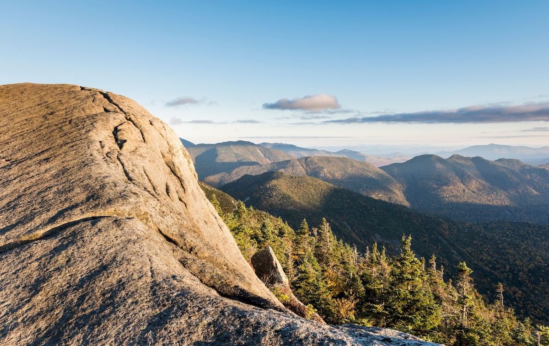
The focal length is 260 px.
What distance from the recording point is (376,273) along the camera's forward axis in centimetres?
5888

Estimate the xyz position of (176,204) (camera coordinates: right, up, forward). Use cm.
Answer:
(-534, -170, 1438)

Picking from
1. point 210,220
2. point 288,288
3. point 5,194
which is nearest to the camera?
point 5,194

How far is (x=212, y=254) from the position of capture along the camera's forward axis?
37.6 feet

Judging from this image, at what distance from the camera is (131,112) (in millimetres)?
21188

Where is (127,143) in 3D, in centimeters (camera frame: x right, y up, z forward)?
(-902, 182, 1614)

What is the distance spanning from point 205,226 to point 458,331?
41.8 m

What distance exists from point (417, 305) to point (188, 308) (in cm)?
4032

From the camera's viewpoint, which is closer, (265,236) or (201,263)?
(201,263)

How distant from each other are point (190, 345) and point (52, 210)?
8062 mm

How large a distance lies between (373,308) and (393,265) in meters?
11.0

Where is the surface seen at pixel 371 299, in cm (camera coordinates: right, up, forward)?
(1660, -2174, 4512)

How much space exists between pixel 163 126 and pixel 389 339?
21941 mm

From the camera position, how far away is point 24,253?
8.21 metres

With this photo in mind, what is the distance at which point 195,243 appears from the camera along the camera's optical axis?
36.4ft

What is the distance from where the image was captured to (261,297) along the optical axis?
28.8 feet

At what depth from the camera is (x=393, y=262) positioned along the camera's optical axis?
51125mm

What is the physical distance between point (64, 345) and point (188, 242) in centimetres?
516

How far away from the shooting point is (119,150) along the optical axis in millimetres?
15477

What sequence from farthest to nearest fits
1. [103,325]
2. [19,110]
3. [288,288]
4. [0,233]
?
1. [288,288]
2. [19,110]
3. [0,233]
4. [103,325]

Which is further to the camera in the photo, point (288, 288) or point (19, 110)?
point (288, 288)

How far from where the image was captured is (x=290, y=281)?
42.1m
